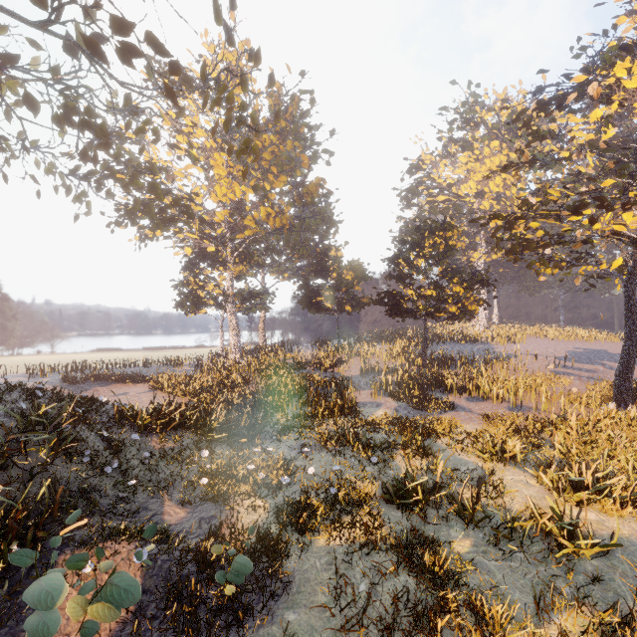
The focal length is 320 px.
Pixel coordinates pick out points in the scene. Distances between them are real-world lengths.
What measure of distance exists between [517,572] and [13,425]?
490 inches

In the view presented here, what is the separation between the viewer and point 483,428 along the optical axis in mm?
14211

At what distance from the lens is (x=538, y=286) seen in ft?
201

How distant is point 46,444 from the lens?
25.3ft

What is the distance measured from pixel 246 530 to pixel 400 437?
26.2 feet

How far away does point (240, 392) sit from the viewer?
836 inches

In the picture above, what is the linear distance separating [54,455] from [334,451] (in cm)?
839

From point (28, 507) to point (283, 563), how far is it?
580 centimetres

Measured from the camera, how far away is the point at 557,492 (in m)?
8.95

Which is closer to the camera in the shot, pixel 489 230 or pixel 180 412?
pixel 180 412

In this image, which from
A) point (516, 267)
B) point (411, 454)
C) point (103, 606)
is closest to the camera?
point (103, 606)

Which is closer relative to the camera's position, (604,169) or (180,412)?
(180,412)

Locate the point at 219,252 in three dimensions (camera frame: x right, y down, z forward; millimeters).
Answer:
(-10300, -6884, 33125)

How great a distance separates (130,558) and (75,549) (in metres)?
1.31

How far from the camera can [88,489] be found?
8.11 metres

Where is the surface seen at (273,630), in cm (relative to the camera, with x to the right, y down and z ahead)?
(-82, 566, 578)

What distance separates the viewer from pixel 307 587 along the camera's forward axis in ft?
21.6

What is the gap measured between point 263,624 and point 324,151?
123 ft

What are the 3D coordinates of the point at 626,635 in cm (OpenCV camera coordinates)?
(496, 510, 512)

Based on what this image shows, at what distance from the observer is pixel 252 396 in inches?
780

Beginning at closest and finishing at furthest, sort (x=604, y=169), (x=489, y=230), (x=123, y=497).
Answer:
(x=123, y=497)
(x=604, y=169)
(x=489, y=230)

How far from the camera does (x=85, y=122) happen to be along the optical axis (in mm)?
15352

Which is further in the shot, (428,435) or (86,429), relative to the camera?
(428,435)
